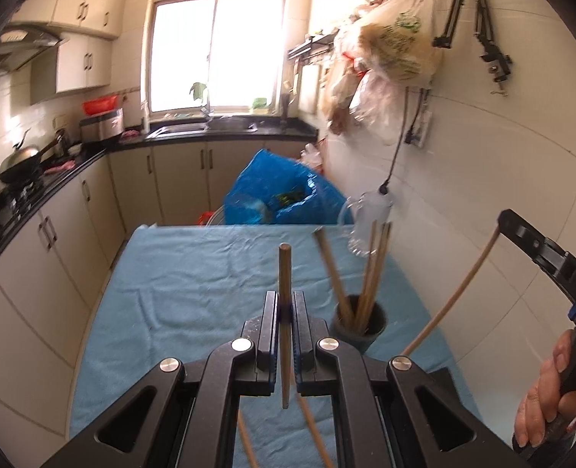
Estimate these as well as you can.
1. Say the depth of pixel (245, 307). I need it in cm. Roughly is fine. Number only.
42
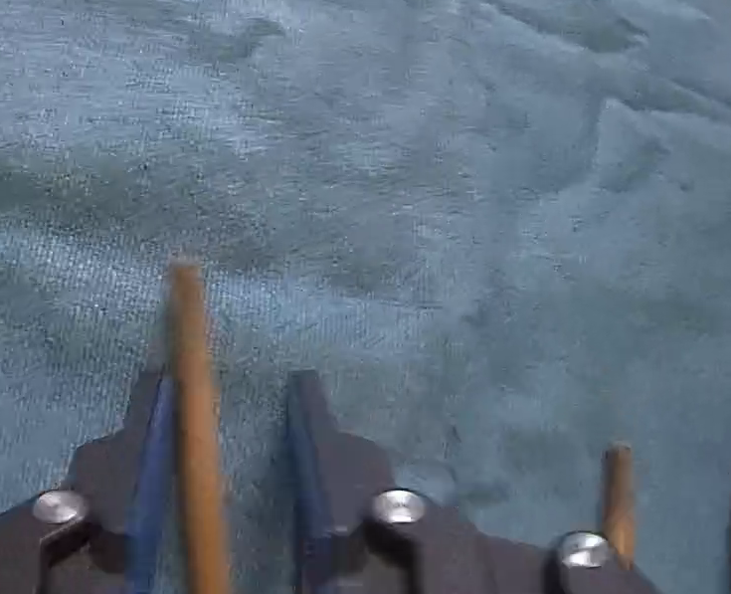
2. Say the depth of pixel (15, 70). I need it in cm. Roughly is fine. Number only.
12
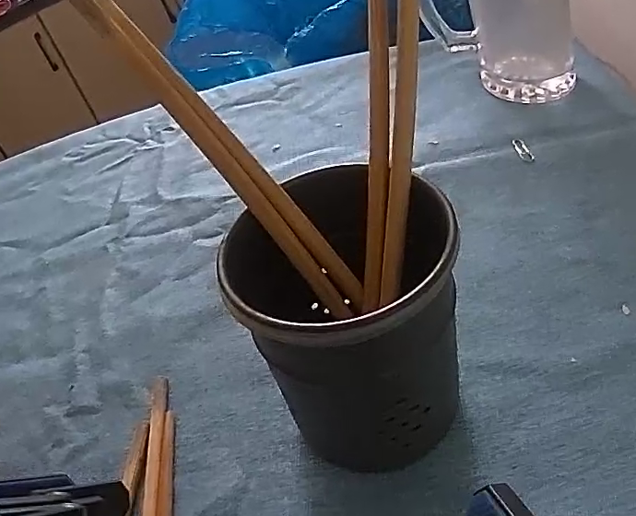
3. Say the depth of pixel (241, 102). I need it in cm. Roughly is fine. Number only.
51
